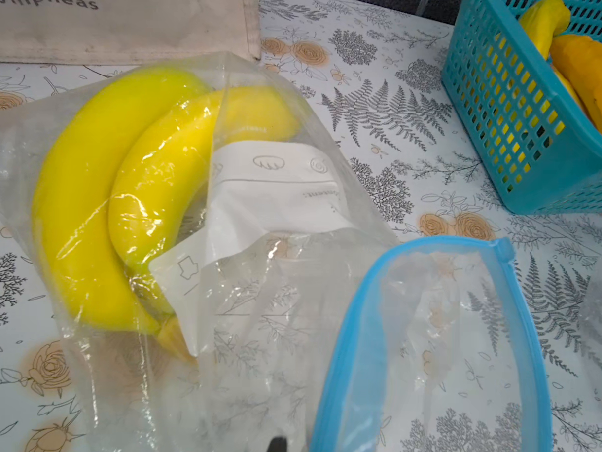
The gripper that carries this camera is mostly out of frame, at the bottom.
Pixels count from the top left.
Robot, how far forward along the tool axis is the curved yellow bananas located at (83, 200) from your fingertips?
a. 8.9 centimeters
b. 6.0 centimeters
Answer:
a. 8.9 centimeters
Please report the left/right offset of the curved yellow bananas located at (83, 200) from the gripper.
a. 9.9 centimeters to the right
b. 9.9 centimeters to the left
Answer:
b. 9.9 centimeters to the left
